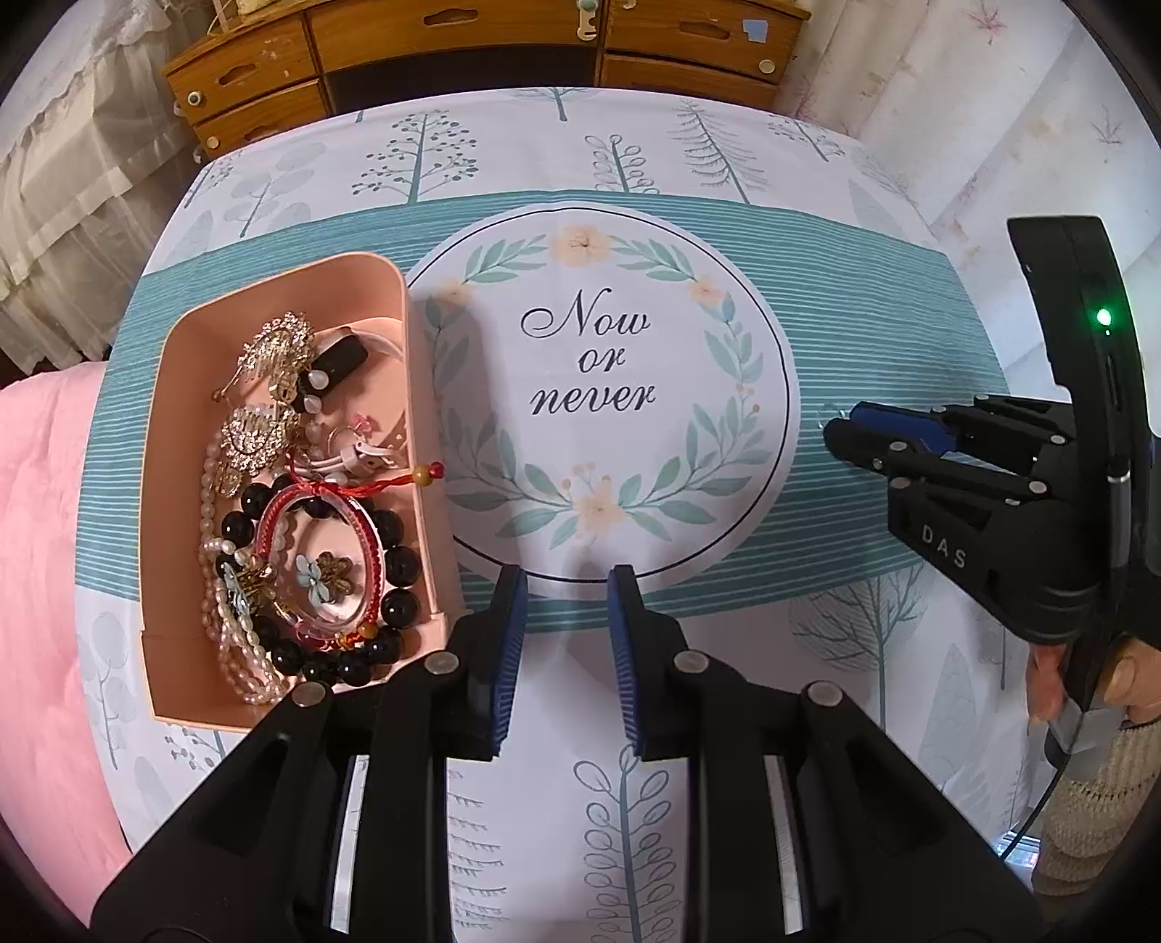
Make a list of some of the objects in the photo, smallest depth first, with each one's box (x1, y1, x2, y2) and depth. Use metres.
black bead bracelet: [214, 474, 421, 687], 0.136 m
pearl necklace: [199, 430, 293, 705], 0.139 m

